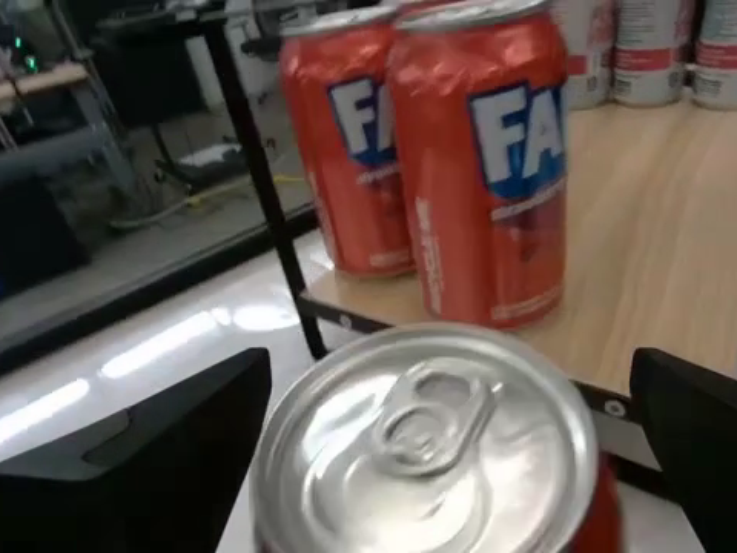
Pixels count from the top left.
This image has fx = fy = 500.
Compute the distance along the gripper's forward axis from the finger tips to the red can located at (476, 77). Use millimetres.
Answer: approximately 68 mm
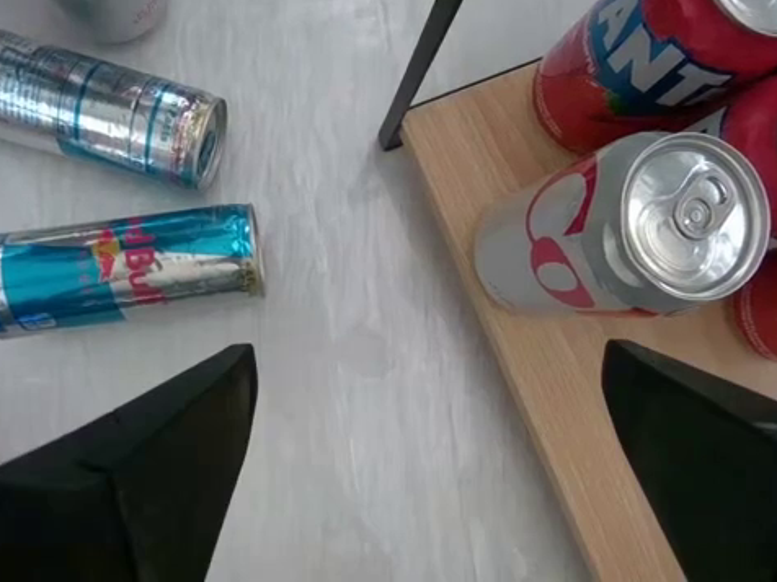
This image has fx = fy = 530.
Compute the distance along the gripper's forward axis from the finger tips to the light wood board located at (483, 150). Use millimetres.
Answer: approximately 199 mm
